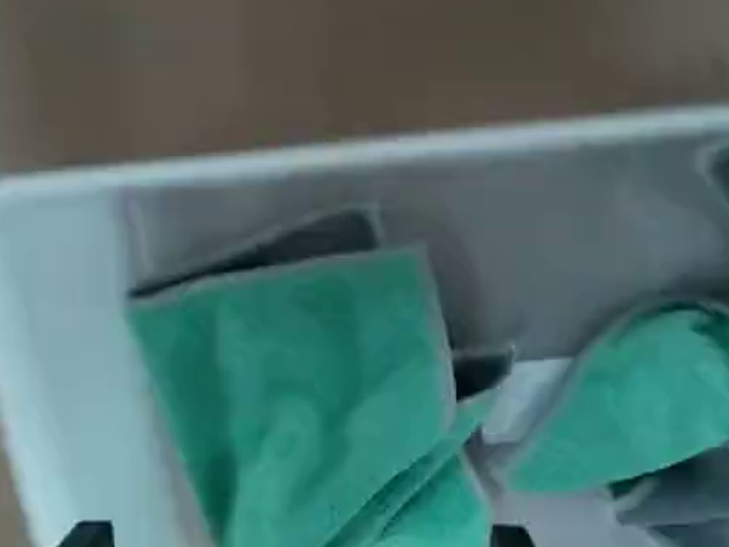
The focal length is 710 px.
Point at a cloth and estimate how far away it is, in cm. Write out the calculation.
Pixel: (306, 384)
Edges: (179, 454), (488, 385)
Apparent size = √((488 - 179)² + (454 - 385)²) = 317 px
Actual size ≈ 11.7 cm
Depth = focal length · actual size / apparent size = 710 · 11.7 / 317 = 26.2 cm
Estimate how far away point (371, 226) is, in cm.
25.6
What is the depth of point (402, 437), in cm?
25.0
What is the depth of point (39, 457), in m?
0.185
